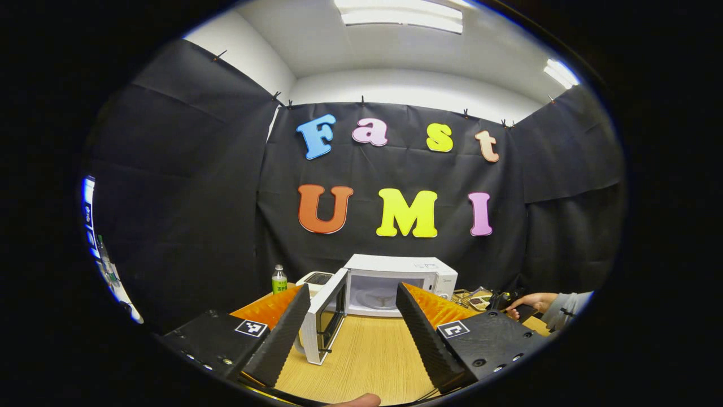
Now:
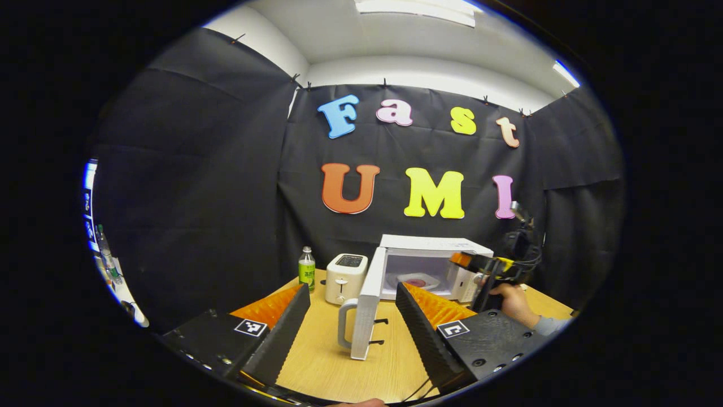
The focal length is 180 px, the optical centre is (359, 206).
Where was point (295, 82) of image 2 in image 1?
[276, 101]
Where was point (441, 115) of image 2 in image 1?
[417, 132]
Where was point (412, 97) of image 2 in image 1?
[388, 115]
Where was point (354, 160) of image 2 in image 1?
[329, 181]
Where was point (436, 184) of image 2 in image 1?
[409, 204]
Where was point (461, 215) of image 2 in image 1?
[433, 233]
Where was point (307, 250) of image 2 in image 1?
[279, 267]
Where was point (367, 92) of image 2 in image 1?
[345, 110]
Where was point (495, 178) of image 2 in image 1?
[470, 196]
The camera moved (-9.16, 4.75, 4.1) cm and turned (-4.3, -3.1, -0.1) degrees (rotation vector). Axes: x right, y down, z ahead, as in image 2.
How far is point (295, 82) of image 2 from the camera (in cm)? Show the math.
Same point in image 1: (276, 101)
Lens distortion: too large to triangulate
Depth by eye ≈ 92.4 cm
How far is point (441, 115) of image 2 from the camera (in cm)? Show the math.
Same point in image 1: (417, 132)
Lens distortion: too large to triangulate
Depth by eye ≈ 91.4 cm
